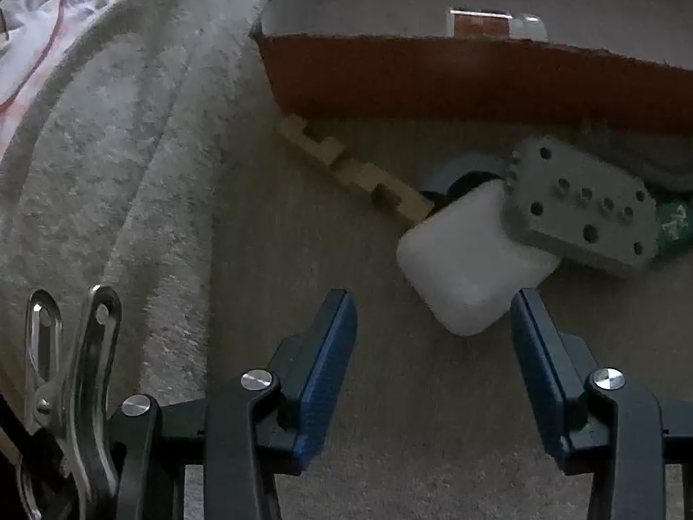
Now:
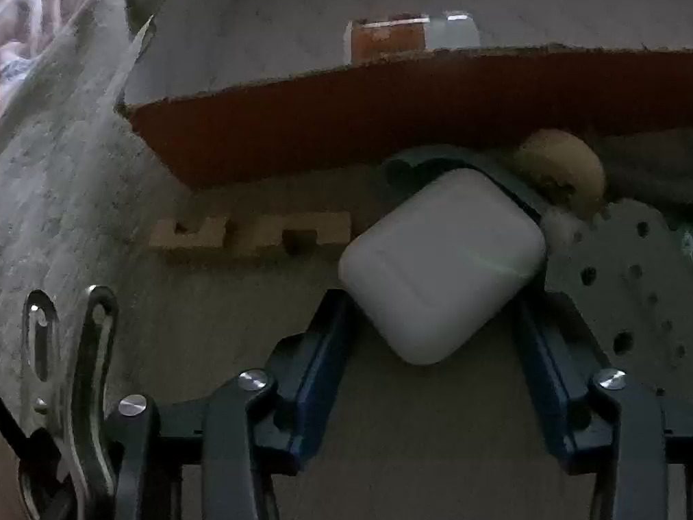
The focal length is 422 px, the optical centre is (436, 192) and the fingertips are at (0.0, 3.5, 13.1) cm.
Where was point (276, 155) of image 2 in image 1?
[378, 101]
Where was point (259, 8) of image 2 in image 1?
out of view
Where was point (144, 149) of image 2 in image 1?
[249, 78]
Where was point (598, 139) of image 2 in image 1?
[621, 132]
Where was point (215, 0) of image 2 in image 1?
out of view
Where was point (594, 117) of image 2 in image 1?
[620, 114]
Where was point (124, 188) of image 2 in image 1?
[226, 106]
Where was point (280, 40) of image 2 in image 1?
[372, 13]
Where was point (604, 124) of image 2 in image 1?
[627, 121]
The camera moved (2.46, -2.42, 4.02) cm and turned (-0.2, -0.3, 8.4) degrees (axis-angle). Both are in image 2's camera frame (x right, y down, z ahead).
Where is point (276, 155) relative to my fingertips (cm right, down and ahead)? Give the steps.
In image 1: (378, 101)
Lens distortion: small
Corrected for the turn = (378, 101) rotated by (0.2, 0.3, -8.4) degrees = (367, 109)
Parallax in x = 367 - 276 = 91 px
Pixels from centre = 367 - 436 = -69 px
Depth = (focal length * move right - pixels from centre * move ahead) / parallax = (422 * 2.46 - (-69) * 4.02) / 91 = (1038.12 - (-277.38)) / 91 = 1315.5 / 91 = 14.5 cm
Right of the camera ≈ -5.8 cm
Down from the camera ≈ -1.3 cm
Offset = (right, down, depth) - fingertips = (-5.8, -1.3, 14.5) - (0.0, 3.5, 13.1) = (-5.8, -4.8, 1.4) cm
Is that point where the fingertips would close? no
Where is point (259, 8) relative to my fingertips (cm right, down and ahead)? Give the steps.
In image 1: out of view, so can't triangulate
Depth ≈ 20.3 cm
Right of the camera ≈ -9.7 cm
Down from the camera ≈ -10.1 cm
Offset = (right, down, depth) - fingertips = (-9.7, -10.1, 20.3) - (0.0, 3.5, 13.1) = (-9.7, -13.6, 7.2) cm
Is that point where the fingertips would close? no
